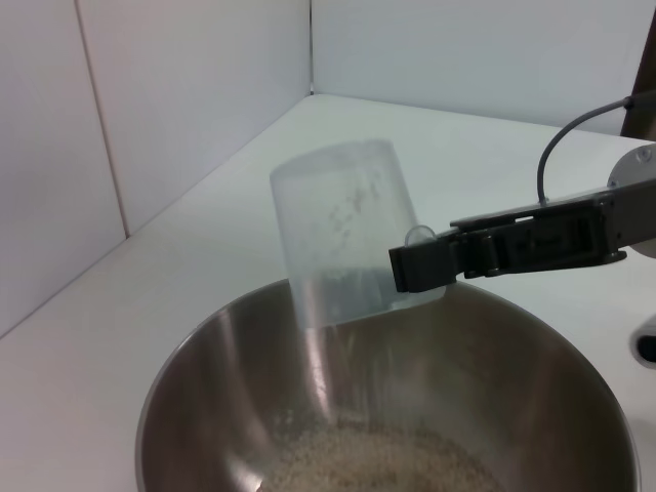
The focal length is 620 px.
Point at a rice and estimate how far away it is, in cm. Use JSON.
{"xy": [379, 461], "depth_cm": 36.4}
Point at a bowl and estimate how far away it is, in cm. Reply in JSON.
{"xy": [204, 390], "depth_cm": 32.7}
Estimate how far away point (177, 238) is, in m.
0.567
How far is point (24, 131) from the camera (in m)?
0.434
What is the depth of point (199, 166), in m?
0.645
